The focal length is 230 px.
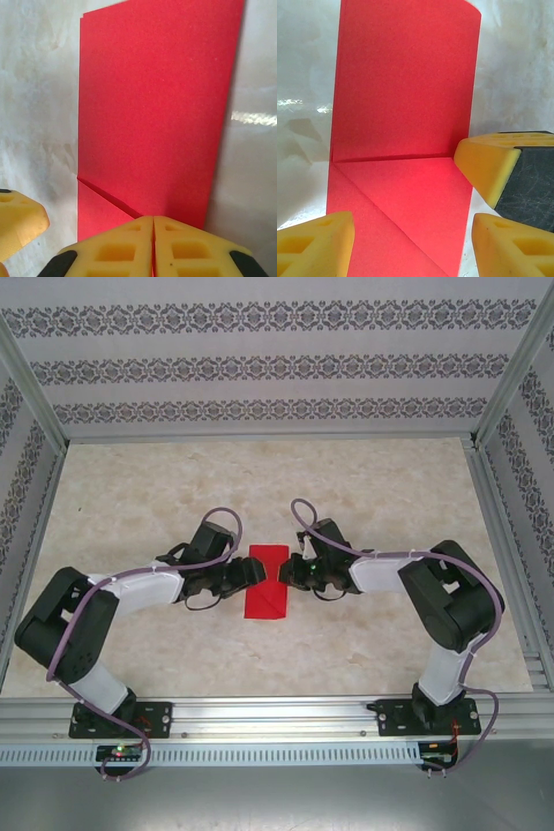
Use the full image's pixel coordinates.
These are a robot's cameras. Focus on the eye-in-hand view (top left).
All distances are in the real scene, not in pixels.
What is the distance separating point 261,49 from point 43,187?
0.185m

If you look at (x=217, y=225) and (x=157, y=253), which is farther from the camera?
(x=217, y=225)

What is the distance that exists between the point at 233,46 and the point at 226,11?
12mm

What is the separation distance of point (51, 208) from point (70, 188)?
0.042m

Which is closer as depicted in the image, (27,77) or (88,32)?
(88,32)

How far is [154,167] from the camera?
0.103 meters

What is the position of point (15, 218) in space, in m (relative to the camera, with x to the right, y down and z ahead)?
(-0.070, 0.046, 0.132)

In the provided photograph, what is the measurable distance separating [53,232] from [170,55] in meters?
0.170

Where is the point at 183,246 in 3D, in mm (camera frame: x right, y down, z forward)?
(14, 34, 70)

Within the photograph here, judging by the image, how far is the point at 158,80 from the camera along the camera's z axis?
0.316ft

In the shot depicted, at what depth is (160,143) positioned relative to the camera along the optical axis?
99 mm

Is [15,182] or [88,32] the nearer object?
[88,32]

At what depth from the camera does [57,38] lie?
15.2 cm

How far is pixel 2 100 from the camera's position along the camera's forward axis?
24.4cm

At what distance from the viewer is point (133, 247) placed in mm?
68

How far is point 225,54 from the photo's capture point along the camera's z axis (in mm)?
75

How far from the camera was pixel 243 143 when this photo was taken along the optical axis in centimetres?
7.5
